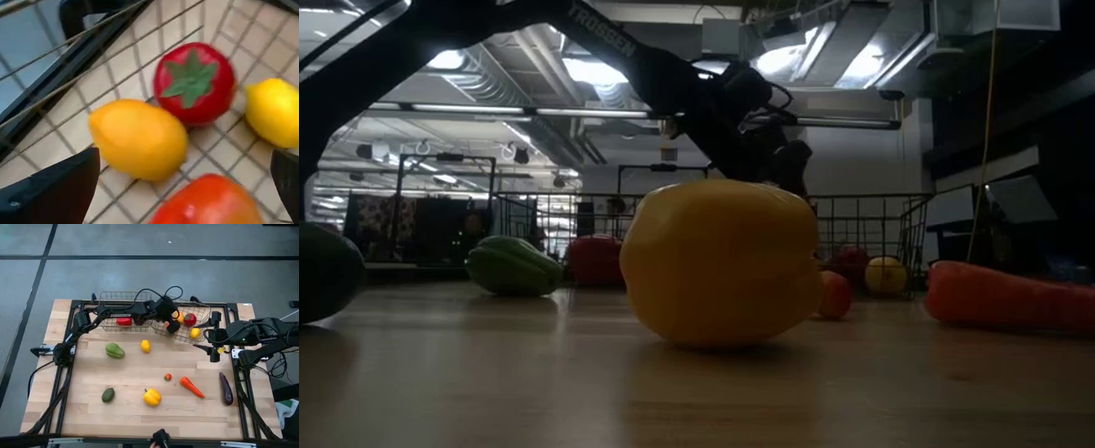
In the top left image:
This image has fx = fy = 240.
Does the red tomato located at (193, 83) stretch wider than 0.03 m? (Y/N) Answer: Y.
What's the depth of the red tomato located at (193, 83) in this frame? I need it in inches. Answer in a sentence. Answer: The red tomato located at (193, 83) lies at roughly 7.2 in from the camera.
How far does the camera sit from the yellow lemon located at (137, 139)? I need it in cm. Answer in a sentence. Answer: Along the camera's viewing axis, the yellow lemon located at (137, 139) is 16.9 cm out.
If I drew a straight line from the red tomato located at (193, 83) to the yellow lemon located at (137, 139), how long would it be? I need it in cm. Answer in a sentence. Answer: The direct distance between the red tomato located at (193, 83) and the yellow lemon located at (137, 139) works out to 6.0 cm.
